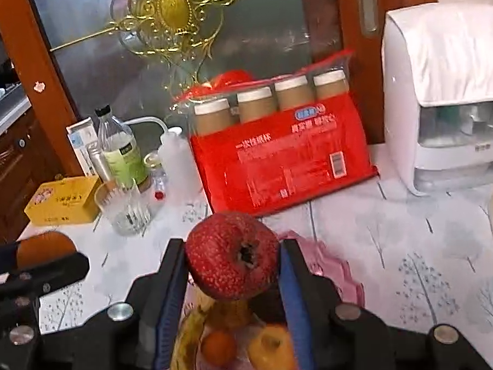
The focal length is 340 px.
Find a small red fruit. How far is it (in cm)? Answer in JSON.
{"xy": [232, 251], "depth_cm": 10.5}
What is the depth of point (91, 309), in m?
0.458
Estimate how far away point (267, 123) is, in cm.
49.9
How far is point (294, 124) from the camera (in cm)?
50.3
